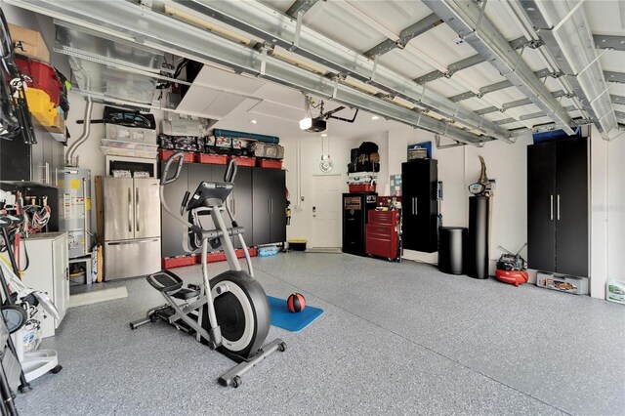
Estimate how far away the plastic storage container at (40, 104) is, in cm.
241.1
